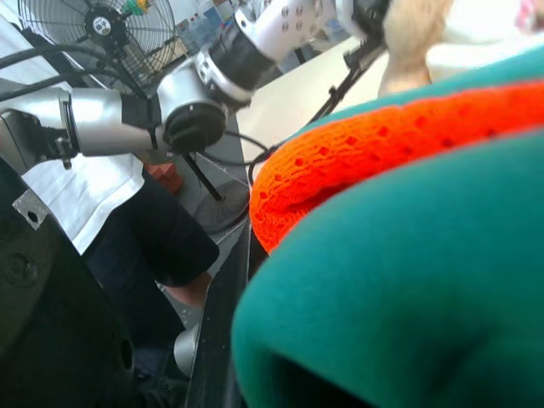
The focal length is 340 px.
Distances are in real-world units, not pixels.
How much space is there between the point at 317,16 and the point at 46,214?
267 mm

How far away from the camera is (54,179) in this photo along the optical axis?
0.518m

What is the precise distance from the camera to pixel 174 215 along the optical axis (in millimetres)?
770

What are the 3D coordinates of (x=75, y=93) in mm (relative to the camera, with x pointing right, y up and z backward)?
(-180, 102, -311)

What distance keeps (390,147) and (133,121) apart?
0.310 meters

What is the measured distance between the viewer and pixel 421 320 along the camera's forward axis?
0.177ft

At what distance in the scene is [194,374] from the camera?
63 millimetres

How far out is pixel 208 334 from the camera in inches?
2.57

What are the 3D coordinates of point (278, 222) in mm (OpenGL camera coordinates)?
(2, -4, -67)

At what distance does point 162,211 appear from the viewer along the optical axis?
74.0 centimetres

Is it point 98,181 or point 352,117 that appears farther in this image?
point 98,181

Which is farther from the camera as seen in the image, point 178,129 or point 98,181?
point 98,181

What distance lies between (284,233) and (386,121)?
0.094 ft

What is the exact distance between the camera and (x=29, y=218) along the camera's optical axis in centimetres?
23.7

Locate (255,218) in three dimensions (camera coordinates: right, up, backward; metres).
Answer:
(-0.002, -0.003, -0.069)

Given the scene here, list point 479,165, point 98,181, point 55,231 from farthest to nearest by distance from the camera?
point 98,181 → point 55,231 → point 479,165

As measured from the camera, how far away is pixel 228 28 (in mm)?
292

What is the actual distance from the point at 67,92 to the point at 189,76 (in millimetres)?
114

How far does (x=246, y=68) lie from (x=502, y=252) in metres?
0.290

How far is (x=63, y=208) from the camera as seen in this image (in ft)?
1.756

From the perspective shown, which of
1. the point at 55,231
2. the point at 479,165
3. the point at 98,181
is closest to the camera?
the point at 479,165

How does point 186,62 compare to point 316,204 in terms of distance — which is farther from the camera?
point 186,62

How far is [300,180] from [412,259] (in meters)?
0.023
